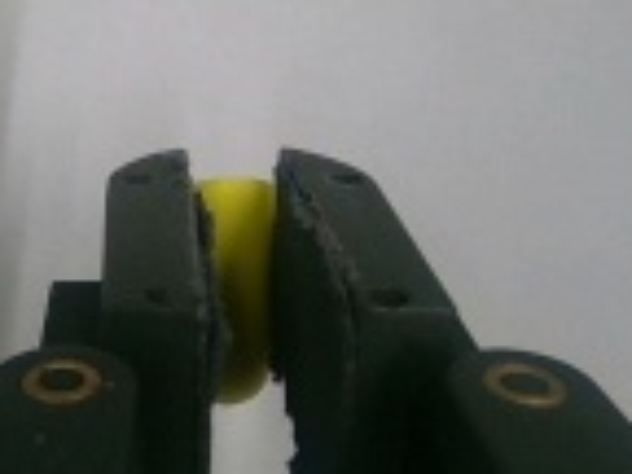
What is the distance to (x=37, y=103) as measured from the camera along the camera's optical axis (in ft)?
0.486

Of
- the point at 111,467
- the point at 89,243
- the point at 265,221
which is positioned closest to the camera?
the point at 111,467

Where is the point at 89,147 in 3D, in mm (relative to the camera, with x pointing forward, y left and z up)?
(148, 36, 14)

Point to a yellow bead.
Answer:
(230, 283)

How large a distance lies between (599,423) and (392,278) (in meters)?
0.019

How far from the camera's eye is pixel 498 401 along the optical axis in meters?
0.071

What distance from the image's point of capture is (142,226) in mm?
87

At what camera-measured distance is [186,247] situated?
0.276ft

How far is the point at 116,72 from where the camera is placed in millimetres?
151

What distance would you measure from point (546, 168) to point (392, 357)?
9.1cm

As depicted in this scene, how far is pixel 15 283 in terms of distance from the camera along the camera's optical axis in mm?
142

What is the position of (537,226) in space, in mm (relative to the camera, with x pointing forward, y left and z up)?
(157, -34, 2)

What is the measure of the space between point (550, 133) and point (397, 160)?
0.084ft

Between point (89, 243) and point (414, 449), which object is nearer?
point (414, 449)

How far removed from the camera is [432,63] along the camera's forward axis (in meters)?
0.160

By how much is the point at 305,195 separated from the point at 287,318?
0.039 ft

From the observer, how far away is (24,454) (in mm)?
61

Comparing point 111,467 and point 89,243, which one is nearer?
point 111,467
